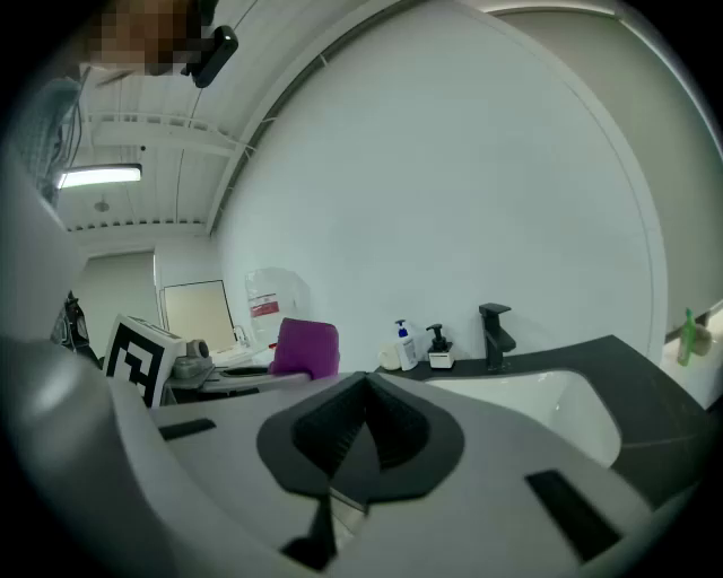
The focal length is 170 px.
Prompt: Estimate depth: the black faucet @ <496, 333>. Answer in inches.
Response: Somewhere near 14.5in.

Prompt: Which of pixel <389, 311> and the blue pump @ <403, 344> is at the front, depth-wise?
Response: The blue pump @ <403, 344> is nearer.

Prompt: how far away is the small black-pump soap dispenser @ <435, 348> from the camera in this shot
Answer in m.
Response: It's roughly 0.523m from the lens.

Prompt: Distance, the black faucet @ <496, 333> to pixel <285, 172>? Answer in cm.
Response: Approximately 141.1cm.

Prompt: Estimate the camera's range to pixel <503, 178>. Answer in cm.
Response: The camera is 37.7cm from pixel <503, 178>.

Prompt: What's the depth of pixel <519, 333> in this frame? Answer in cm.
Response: I'd estimate 40.7cm.

